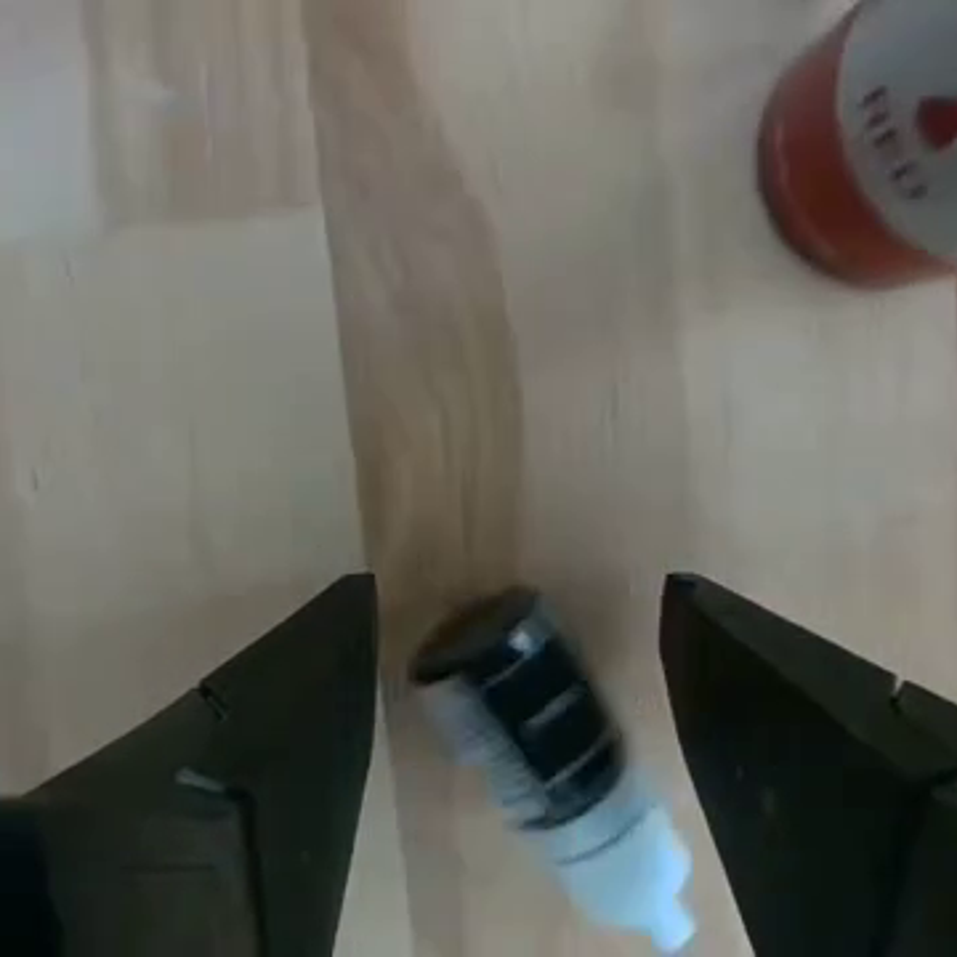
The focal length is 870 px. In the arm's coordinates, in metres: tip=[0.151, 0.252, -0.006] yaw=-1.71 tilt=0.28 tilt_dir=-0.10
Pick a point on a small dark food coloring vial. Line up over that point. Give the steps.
Small dark food coloring vial: at (509, 695)
Where the gripper would land: (539, 617)
Gap right in the image: about -0.004 m
Gap up in the image: about -0.007 m
Image right, in the arm's axes = (cos(yaw), sin(yaw)) = (cos(-1.71), sin(-1.71)) = (-0.139, -0.990)
Image up, in the arm's axes = (-sin(yaw), cos(yaw)) = (0.990, -0.139)
Move = gap right * image right + gap up * image up = -0.004 * (-0.139, -0.990) + (-0.007) * (0.990, -0.139) = (-0.006, 0.005) m
Target = tip + move = (0.151, 0.252) + (-0.006, 0.005) = (0.145, 0.257) m
Distance to move = sqrt((-0.006)^2 + 0.005^2) = 0.008 m
Lined up to begin with (within 0.02 m)? 0.008 < 0.02, so yes
